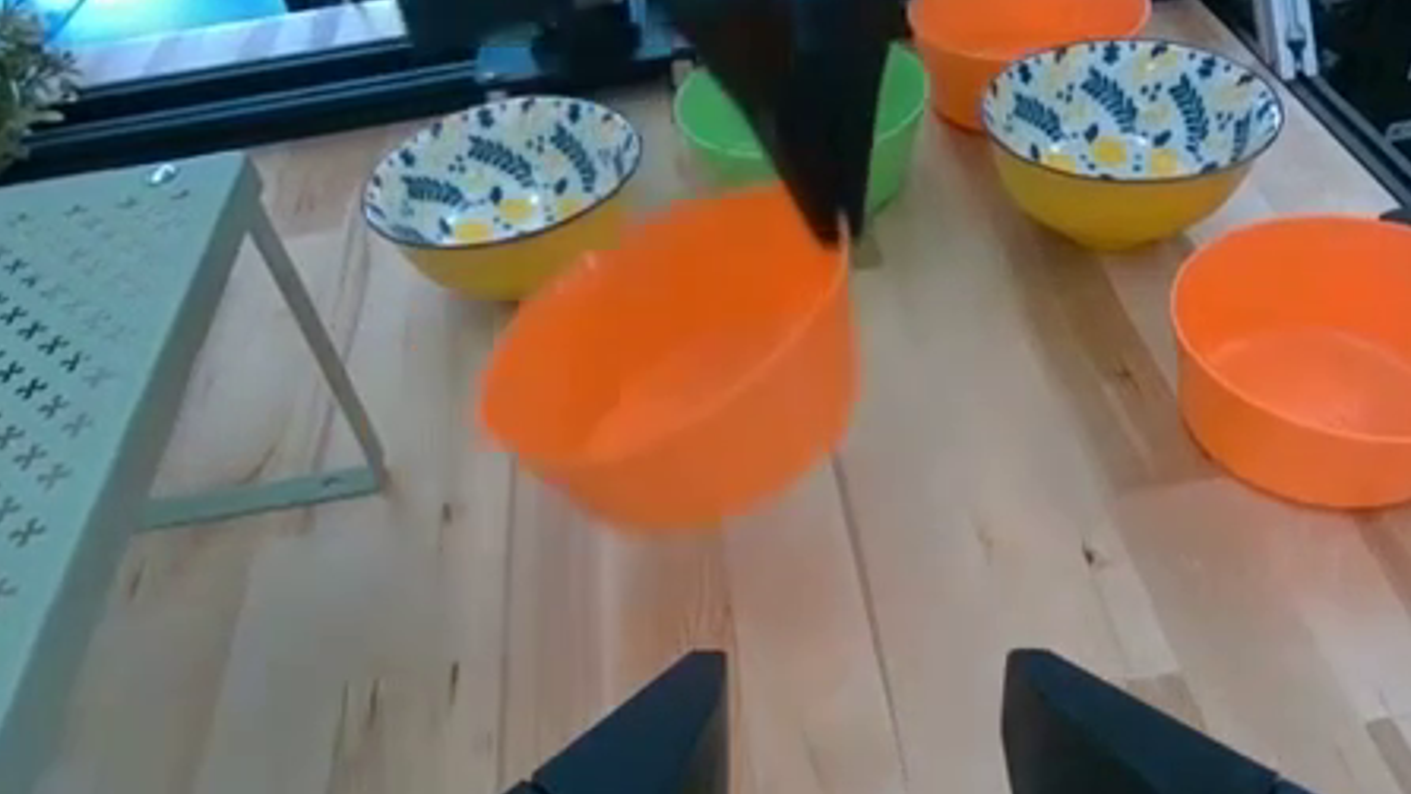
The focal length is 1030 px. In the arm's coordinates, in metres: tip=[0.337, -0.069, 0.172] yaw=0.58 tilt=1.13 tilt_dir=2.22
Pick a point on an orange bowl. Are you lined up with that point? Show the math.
Orange bowl: at (1365, 340)
Where the gripper would land, going straight down: below the image
Offset right in the image ≈ 0.192 m
Offset up in the image ≈ 0.259 m
Image right, in the arm's axes = (cos(yaw), sin(yaw)) = (cos(0.58), sin(0.58)) = (0.836, 0.548)
Image up, in the arm's axes = (-sin(yaw), cos(yaw)) = (-0.548, 0.836)
Move = offset right × image right + offset up × image up = 0.192 × (0.836, 0.548) + 0.259 × (-0.548, 0.836) = (0.019, 0.322) m
New position = tip + move = (0.337, -0.069) + (0.019, 0.322) = (0.356, 0.253) m
Length of the move = √(0.019² + 0.322²) = 0.323 m
Lined up (within 0.02 m)? 0.323 ≥ 0.02, so no
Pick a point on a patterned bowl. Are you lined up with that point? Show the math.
Patterned bowl: at (1134, 121)
Where the gripper would land, going straight down: below the image
Offset right in the image ≈ 0.134 m
Offset up in the image ≈ 0.395 m
Image right, in the arm's axes = (cos(yaw), sin(yaw)) = (cos(0.58), sin(0.58)) = (0.836, 0.548)
Image up, in the arm's axes = (-sin(yaw), cos(yaw)) = (-0.548, 0.836)
Move = offset right × image right + offset up × image up = 0.134 × (0.836, 0.548) + 0.395 × (-0.548, 0.836) = (-0.104, 0.404) m
New position = tip + move = (0.337, -0.069) + (-0.104, 0.404) = (0.233, 0.335) m
Length of the move = √((-0.104)² + 0.404²) = 0.417 m
Lined up (within 0.02 m)? 0.417 ≥ 0.02, so no
